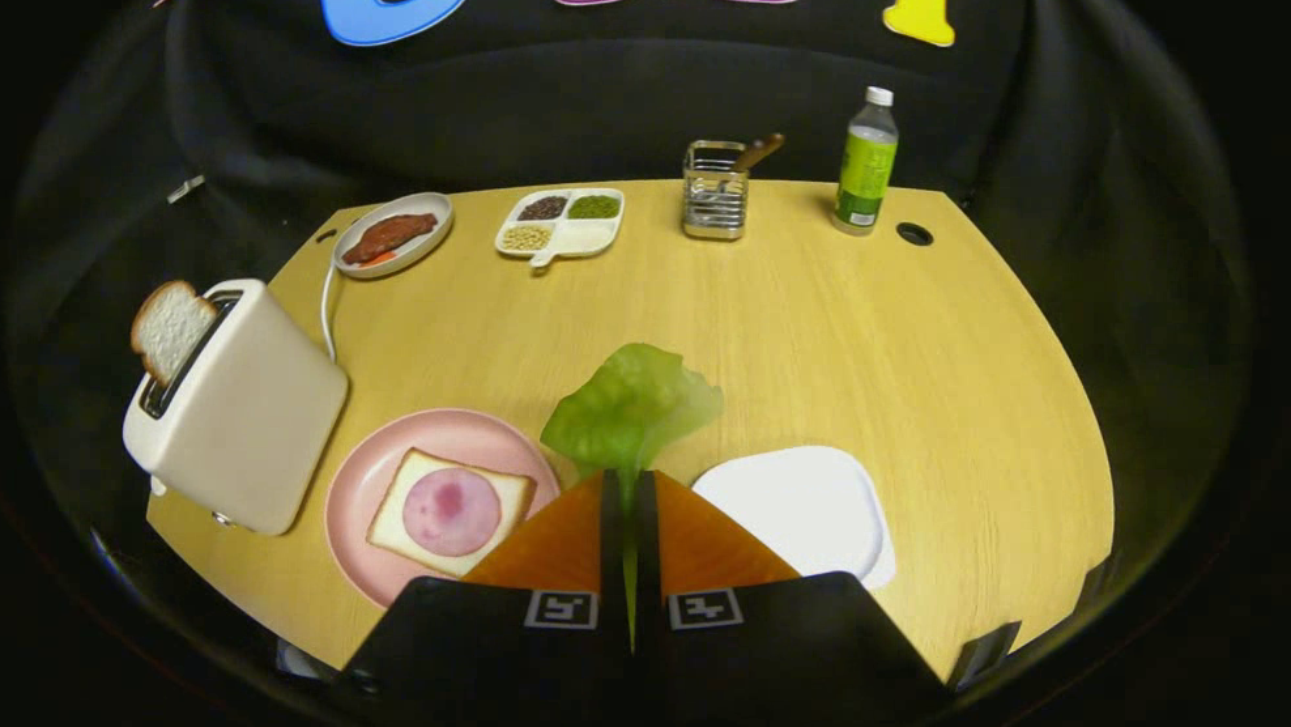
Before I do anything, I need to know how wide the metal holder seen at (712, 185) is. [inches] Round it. ~3 in
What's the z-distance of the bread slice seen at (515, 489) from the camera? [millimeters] ~271 mm
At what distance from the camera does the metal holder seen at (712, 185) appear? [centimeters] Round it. ~47 cm
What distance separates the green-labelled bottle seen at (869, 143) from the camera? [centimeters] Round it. ~40 cm
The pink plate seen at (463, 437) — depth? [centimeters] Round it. ~31 cm
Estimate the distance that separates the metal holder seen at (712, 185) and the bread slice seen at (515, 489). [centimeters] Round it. ~41 cm
